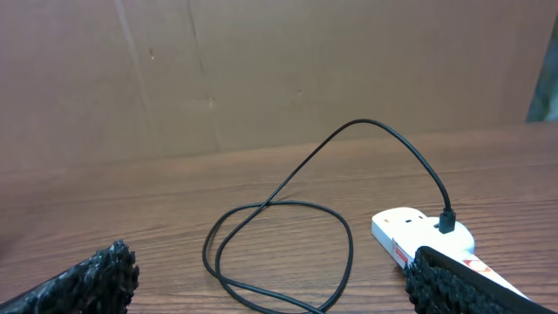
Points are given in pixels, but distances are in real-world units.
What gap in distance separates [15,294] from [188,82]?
42.9cm

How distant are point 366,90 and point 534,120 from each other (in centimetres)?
36.0

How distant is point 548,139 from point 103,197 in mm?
829

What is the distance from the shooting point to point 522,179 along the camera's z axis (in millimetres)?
414

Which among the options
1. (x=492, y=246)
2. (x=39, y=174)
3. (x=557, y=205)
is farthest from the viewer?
(x=39, y=174)

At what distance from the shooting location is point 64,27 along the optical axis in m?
0.558

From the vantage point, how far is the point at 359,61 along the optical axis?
1.824ft

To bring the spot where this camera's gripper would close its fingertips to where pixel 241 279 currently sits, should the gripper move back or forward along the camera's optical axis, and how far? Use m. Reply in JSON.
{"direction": "forward", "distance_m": 0.222}

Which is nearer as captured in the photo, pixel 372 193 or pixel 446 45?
pixel 372 193

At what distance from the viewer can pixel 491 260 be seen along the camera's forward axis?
29.6 cm

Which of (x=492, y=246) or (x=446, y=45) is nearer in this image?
(x=492, y=246)

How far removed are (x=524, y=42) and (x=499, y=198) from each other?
0.344 metres

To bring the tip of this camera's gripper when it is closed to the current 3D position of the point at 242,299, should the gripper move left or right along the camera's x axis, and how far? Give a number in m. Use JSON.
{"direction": "left", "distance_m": 0.035}

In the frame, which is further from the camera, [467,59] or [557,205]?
[467,59]

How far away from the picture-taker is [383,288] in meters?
0.284

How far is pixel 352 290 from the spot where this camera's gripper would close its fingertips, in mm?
230

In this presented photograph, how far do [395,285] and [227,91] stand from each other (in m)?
0.468

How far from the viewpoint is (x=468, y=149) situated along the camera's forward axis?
51.6 centimetres

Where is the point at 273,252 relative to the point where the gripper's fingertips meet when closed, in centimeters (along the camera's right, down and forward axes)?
(-0.4, 8.4, 25.3)

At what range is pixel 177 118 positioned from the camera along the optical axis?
0.626 m

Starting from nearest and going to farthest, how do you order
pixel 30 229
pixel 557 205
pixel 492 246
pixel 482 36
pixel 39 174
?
1. pixel 492 246
2. pixel 557 205
3. pixel 30 229
4. pixel 482 36
5. pixel 39 174

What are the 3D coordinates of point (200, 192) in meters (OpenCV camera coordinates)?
(-0.134, 0.065, 0.501)

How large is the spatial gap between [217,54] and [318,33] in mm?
203

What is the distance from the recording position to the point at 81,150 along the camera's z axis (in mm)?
671

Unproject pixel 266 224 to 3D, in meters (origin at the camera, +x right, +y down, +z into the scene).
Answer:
(-0.014, 0.097, 0.398)

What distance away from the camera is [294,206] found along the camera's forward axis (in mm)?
429

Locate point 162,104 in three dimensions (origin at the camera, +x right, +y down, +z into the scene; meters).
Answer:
(-0.248, -0.112, 0.614)
